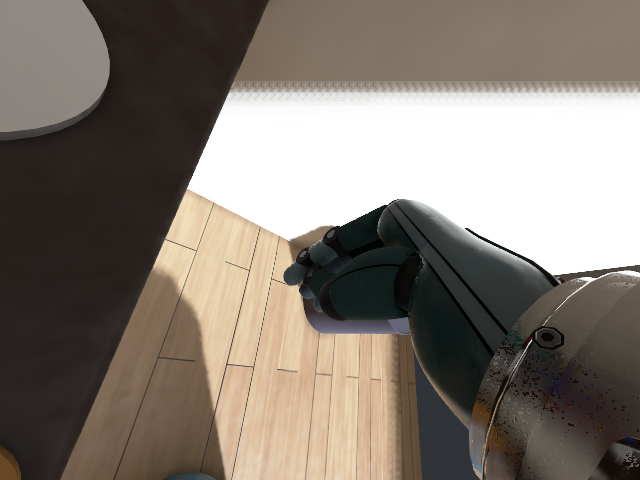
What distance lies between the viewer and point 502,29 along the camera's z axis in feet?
1.643

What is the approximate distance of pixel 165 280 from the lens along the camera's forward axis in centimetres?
94.1

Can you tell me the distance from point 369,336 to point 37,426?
1.794 m

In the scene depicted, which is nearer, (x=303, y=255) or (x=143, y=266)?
(x=303, y=255)

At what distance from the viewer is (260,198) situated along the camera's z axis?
1100 mm

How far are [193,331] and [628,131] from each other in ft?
4.863

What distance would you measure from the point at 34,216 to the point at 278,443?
1.300m

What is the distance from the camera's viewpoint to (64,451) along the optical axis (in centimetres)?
14.5

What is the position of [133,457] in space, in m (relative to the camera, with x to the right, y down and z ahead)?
(-0.565, 0.659, 0.759)

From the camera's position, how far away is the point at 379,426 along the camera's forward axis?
1.597 meters

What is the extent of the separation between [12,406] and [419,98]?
0.797 metres

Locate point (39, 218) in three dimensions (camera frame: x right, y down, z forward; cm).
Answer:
(-18.0, -1.4, 16.1)

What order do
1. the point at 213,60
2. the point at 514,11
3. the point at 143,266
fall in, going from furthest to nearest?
the point at 514,11 > the point at 213,60 > the point at 143,266

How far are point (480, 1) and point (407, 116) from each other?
0.251 m

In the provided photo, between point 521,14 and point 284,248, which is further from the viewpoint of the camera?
point 284,248

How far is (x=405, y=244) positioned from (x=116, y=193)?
0.219 meters

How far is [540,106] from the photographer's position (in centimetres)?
62.7

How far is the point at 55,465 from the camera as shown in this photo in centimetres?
14.1

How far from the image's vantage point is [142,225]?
0.201 m

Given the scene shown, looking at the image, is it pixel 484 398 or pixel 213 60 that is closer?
pixel 484 398

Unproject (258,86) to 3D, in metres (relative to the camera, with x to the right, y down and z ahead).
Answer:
(-0.161, -0.402, 0.655)

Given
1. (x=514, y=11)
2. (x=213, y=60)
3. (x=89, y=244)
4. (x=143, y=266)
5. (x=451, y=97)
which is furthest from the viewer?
(x=451, y=97)

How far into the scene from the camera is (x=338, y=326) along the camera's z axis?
50.31 inches
